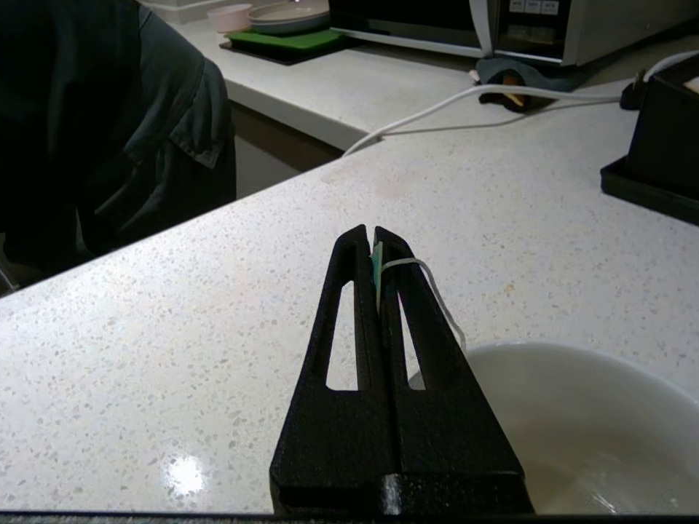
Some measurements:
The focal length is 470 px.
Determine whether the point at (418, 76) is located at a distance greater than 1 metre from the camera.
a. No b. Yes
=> a
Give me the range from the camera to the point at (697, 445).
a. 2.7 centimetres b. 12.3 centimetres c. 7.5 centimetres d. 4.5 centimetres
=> b
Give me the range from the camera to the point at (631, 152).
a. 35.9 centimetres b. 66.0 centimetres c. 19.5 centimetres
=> a
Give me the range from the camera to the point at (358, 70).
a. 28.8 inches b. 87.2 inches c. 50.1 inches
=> a
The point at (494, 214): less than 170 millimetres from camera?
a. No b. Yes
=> a
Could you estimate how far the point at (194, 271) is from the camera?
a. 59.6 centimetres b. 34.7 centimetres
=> b
